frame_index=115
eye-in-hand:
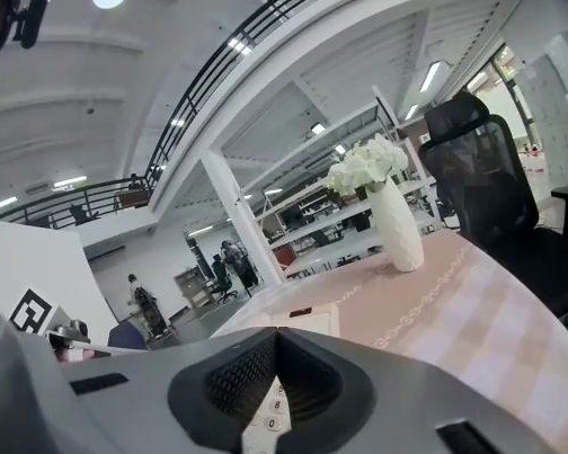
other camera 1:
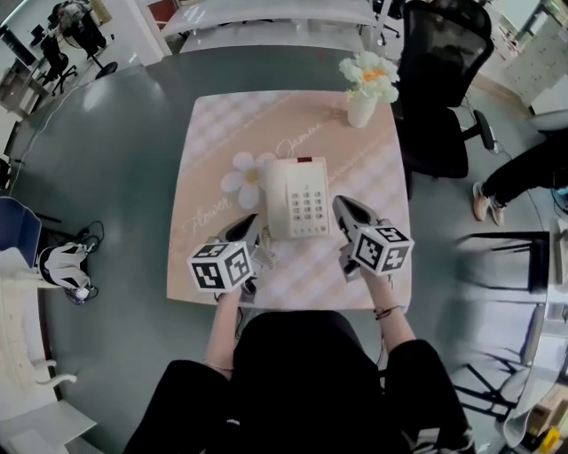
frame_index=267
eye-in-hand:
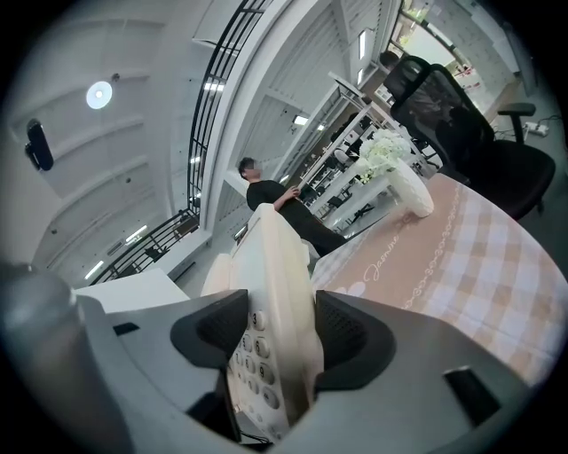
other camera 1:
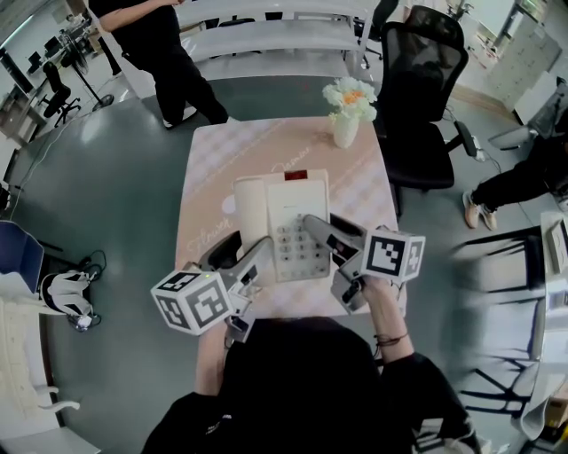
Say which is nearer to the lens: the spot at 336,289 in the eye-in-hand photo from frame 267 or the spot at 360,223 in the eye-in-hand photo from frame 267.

The spot at 336,289 in the eye-in-hand photo from frame 267.

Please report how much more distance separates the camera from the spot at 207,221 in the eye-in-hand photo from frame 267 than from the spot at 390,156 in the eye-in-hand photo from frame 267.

Looks like 10.7 ft.

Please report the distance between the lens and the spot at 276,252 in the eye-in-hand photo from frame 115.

8.1 ft from the camera.

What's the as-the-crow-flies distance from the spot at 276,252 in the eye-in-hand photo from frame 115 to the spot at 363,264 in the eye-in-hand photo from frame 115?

Roughly 6.8 ft in a straight line.

